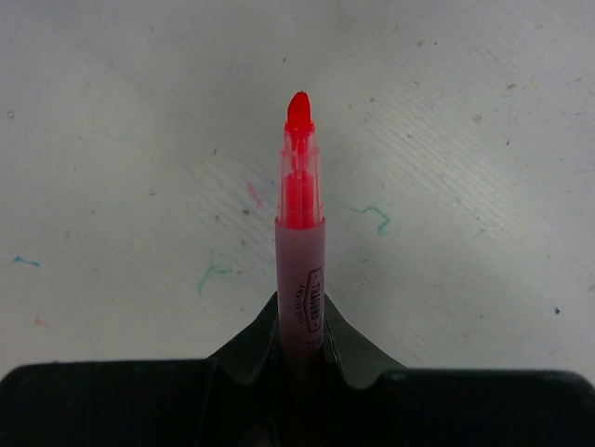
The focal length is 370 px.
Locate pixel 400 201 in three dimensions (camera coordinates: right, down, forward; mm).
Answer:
(45, -13, 173)

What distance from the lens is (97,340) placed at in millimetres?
209

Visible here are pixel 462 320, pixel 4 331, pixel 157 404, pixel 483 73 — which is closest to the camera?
pixel 157 404

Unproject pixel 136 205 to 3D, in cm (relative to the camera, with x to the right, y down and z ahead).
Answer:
(-8.8, -1.3, 19.0)

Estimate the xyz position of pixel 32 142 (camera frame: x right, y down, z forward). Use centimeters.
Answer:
(-14.4, -4.6, 19.0)

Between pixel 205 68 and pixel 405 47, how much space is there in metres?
0.092

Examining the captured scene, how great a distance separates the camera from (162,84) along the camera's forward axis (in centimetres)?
17.6

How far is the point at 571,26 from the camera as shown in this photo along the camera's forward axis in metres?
0.151

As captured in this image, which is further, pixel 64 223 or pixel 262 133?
pixel 64 223

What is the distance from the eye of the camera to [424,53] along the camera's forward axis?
0.524 feet

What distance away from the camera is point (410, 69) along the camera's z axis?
6.37 inches

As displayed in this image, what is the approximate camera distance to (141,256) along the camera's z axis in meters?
0.195

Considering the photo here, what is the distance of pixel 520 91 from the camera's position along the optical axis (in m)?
0.158

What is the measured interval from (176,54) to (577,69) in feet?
0.588

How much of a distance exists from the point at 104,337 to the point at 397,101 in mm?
202

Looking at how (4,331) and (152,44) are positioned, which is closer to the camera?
(152,44)

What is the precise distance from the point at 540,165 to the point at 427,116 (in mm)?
55

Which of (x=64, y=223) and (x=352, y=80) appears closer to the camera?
(x=352, y=80)

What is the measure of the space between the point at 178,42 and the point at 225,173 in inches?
2.55

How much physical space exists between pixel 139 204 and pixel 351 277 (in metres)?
0.116

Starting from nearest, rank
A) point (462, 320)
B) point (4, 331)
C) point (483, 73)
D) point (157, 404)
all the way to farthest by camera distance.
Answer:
point (157, 404) → point (483, 73) → point (462, 320) → point (4, 331)

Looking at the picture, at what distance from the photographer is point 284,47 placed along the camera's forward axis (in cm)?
16.6

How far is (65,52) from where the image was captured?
0.179 metres
